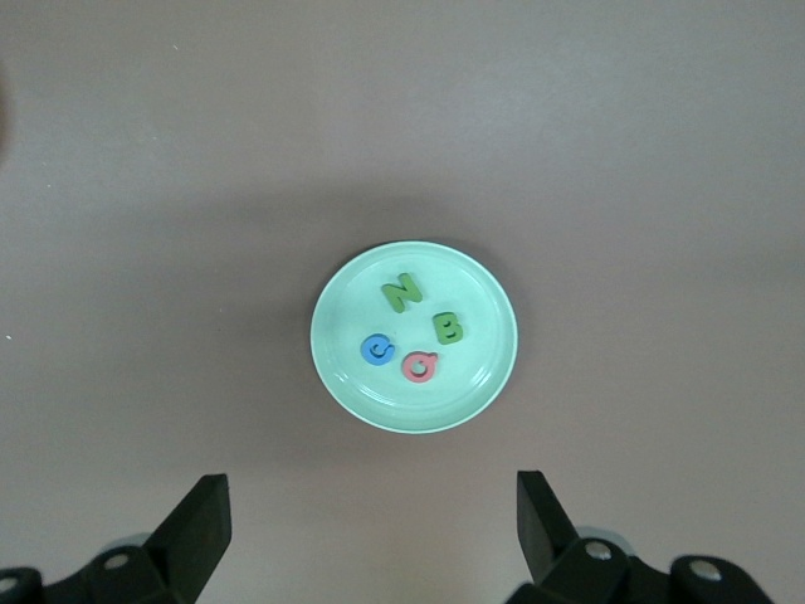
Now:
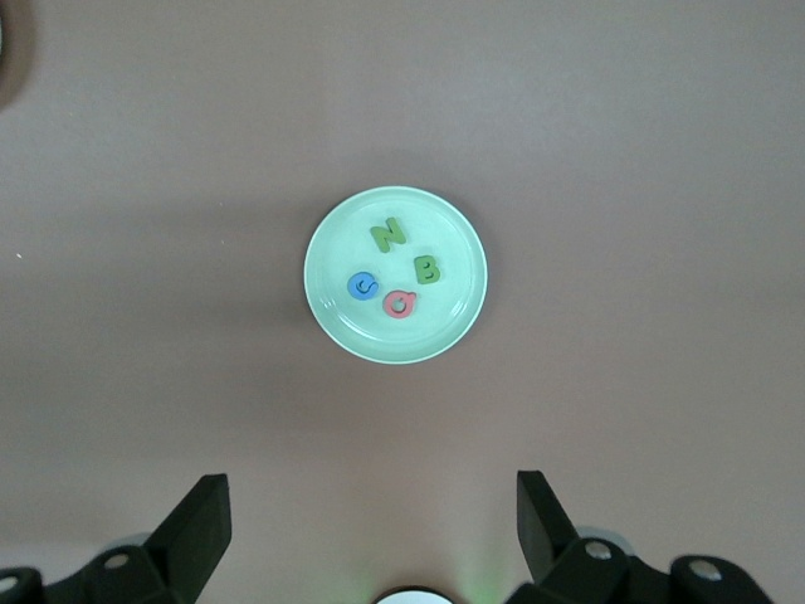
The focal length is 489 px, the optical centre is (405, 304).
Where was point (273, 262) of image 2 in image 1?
[277, 328]
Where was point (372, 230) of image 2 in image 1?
[384, 288]
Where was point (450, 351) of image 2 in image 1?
[480, 414]
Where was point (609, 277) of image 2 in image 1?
[657, 323]
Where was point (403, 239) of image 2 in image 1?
[418, 297]
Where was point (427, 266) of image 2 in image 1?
[447, 324]
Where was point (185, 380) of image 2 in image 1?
[193, 457]
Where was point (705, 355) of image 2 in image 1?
[776, 403]
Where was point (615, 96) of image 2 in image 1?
[654, 119]
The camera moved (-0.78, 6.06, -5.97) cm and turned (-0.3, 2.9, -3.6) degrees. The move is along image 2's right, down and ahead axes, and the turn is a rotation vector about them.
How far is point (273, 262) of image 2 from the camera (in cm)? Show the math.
Match in image 1: (277, 328)
Lens distortion: small
Without the rotation = (277, 328) rotated by (0.3, -2.9, 3.6) degrees = (249, 317)
Parallax in y = 317 - 262 = 55 px
Pixels from centre = 317 - 304 = 13 px
Depth = (focal length * move down - pixels from centre * move ahead) / parallax = (489 * 6.06 - 13 * (-5.97)) / 55 = (2963.34 - (-77.61)) / 55 = 3040.95 / 55 = 55.3 cm
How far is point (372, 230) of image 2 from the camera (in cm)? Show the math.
Match in image 1: (384, 288)
Lens distortion: small
Without the rotation = (384, 288) rotated by (0.3, -2.9, 3.6) degrees = (360, 283)
Parallax in y = 283 - 230 = 53 px
Pixels from centre = 283 - 304 = -21 px
Depth = (focal length * move down - pixels from centre * move ahead) / parallax = (489 * 6.06 - (-21) * (-5.97)) / 53 = (2963.34 - 125.37) / 53 = 2837.97 / 53 = 53.5 cm
